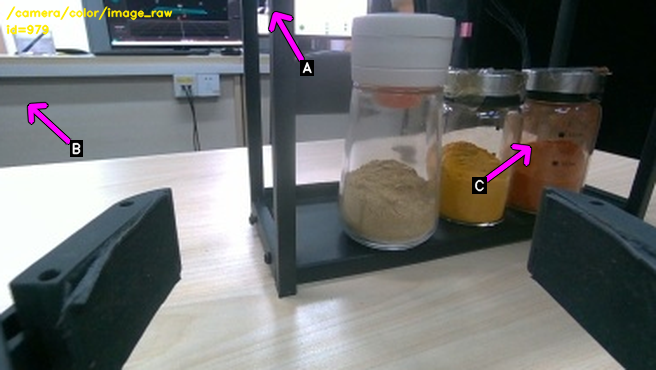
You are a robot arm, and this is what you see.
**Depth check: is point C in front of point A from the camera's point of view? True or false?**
false

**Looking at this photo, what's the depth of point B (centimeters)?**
131.0

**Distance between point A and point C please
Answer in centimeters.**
25.8

